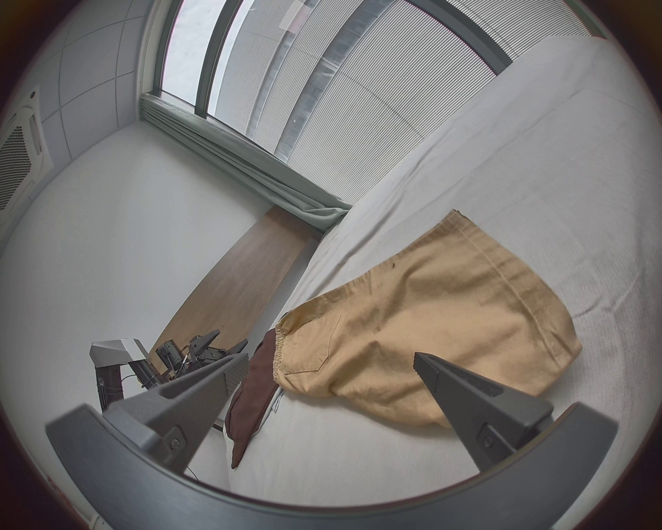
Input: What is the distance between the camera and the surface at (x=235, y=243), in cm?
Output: It's 109.6cm away.
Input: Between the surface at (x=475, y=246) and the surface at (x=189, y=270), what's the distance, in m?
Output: About 1.225m.
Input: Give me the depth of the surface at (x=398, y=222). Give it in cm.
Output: It's about 41.2cm away.
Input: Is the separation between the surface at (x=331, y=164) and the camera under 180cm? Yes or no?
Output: Yes.
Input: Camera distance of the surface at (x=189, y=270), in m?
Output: 0.885m, roughly.
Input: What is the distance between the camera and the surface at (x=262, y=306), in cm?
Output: About 99.0cm.
